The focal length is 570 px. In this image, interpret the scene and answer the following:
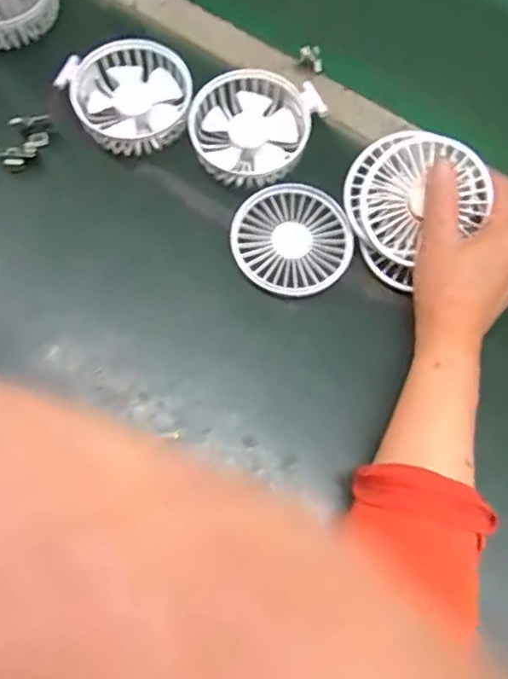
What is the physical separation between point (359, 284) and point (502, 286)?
3.88 inches

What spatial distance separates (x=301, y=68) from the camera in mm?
473

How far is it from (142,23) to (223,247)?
0.748ft

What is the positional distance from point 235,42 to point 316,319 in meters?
0.259

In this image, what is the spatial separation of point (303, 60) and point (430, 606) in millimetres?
410

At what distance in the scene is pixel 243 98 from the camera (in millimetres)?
447

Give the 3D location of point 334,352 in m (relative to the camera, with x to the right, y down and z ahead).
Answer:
(0.061, 0.010, 0.426)

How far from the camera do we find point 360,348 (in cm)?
42.5

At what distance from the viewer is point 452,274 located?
36.4 cm

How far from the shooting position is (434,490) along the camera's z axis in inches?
12.47

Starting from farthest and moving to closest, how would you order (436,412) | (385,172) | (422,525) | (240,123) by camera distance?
(240,123) > (385,172) > (436,412) > (422,525)

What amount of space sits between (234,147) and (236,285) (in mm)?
111

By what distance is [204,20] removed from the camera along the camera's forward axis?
1.642ft

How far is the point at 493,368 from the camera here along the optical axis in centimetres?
40.6

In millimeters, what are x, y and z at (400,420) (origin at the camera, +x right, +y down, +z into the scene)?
(89, 50, 346)

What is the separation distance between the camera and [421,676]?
28.2 cm

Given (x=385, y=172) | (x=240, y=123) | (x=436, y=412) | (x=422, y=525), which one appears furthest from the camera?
(x=240, y=123)

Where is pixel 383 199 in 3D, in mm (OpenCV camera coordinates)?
(90, -98, 395)

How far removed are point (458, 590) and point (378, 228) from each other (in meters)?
0.236

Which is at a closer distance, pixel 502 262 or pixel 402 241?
pixel 502 262

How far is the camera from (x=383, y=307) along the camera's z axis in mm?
421

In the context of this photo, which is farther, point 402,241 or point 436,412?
point 402,241
